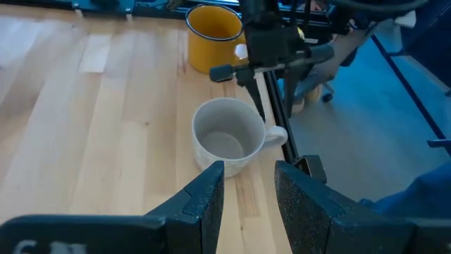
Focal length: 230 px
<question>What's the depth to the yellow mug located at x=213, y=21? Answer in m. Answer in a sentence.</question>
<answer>In this image, the depth of the yellow mug located at x=213, y=21 is roughly 0.473 metres.</answer>
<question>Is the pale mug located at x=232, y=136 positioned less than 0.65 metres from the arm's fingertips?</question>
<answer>yes</answer>
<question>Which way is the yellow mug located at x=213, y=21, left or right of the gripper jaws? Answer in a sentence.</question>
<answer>Horizontally, the yellow mug located at x=213, y=21 is offset from the gripper to the left.</answer>
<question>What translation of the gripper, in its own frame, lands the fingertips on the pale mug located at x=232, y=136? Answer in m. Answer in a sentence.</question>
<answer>Move the gripper 0.002 metres to the left, 0.093 metres down and 0.275 metres forward.</answer>
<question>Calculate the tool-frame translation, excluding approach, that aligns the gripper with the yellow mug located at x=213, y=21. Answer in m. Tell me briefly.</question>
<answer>Move 0.040 metres to the left and 0.105 metres up.</answer>
